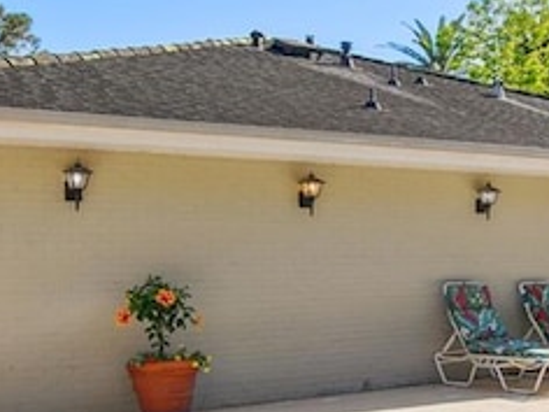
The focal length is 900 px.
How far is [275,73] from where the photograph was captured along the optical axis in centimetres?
1229

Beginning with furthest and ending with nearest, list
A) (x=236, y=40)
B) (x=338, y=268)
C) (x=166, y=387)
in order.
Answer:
(x=236, y=40), (x=338, y=268), (x=166, y=387)

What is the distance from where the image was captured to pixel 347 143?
387 inches

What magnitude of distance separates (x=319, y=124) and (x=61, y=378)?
3.78m

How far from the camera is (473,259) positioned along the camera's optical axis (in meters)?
12.0

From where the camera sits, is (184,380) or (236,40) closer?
(184,380)

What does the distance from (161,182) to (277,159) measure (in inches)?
49.8

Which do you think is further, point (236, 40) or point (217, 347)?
point (236, 40)

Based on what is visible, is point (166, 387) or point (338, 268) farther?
point (338, 268)

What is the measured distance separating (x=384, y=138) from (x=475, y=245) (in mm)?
2842

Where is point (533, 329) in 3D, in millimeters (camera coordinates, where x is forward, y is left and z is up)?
(12107, -3603, -1704)

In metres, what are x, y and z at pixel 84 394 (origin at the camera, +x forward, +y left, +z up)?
(9.40, 1.92, -1.94)

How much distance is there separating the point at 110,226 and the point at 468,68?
26557mm

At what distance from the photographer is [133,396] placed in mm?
9628

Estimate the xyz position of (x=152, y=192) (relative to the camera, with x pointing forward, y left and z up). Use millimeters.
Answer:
(9884, 1272, 130)

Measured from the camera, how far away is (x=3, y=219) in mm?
9092

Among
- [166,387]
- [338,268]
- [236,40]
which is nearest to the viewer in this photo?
[166,387]

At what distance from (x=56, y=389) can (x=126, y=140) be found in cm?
261

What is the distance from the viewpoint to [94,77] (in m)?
10.0

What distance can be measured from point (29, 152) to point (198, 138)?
1646 millimetres

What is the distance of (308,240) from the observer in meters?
10.8

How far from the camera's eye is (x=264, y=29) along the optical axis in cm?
1475

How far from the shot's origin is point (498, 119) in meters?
12.6
